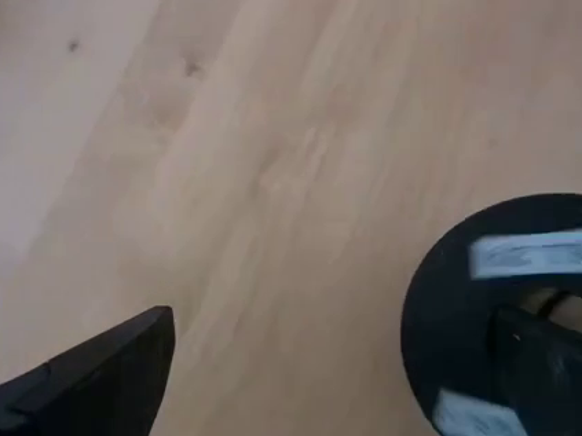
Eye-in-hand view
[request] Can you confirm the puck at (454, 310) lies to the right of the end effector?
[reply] yep
